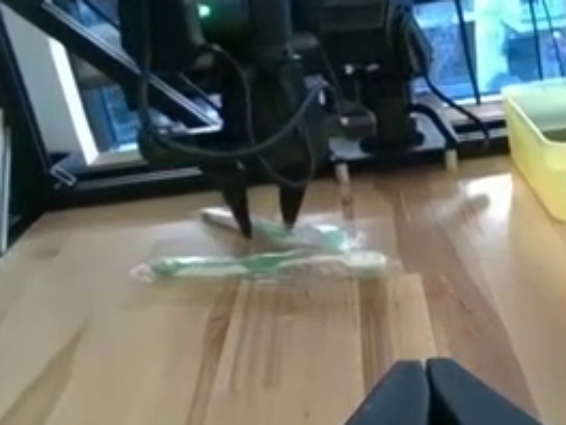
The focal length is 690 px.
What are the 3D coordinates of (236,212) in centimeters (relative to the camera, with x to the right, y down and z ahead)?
(-3.5, 0.1, 54.8)

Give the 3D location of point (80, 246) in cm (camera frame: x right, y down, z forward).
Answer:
(-17.6, 3.1, 63.5)

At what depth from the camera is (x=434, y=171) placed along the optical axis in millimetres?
657

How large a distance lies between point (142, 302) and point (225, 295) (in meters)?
0.062

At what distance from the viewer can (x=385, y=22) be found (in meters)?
0.622

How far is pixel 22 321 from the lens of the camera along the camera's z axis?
52.0 cm

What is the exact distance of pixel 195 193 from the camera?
70.8 cm

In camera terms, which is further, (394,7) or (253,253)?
(394,7)

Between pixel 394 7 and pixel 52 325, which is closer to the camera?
pixel 52 325

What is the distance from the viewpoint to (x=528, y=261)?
1.549ft

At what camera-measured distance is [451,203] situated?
58.4 centimetres

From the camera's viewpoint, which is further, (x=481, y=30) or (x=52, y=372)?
(x=481, y=30)

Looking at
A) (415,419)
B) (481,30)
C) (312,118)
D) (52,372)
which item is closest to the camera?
(415,419)

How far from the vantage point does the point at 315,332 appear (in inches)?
17.24

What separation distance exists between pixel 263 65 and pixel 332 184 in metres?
0.219

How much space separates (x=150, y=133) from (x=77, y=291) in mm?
141

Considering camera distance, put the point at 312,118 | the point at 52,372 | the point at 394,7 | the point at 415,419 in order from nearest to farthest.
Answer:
1. the point at 415,419
2. the point at 52,372
3. the point at 312,118
4. the point at 394,7

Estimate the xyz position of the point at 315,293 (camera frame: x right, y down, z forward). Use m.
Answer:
(0.024, 0.057, 0.485)

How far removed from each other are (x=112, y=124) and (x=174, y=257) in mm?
2881

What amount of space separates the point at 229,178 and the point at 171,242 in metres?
0.114

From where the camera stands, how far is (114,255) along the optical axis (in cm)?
60.3

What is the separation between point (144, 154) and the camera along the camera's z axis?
0.502m

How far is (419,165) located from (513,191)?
11.3cm
